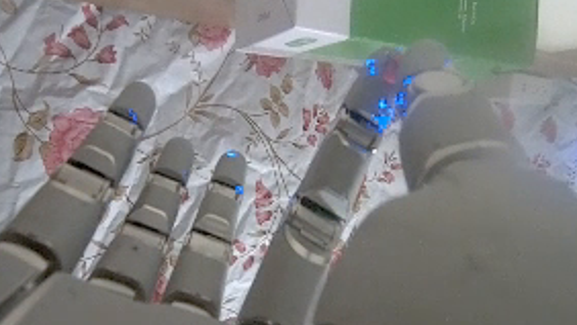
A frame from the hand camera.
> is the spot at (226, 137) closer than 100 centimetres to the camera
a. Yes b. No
a. Yes
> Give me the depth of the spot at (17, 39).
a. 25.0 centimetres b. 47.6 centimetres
b. 47.6 centimetres
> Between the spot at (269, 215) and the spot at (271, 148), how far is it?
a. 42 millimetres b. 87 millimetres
b. 87 millimetres
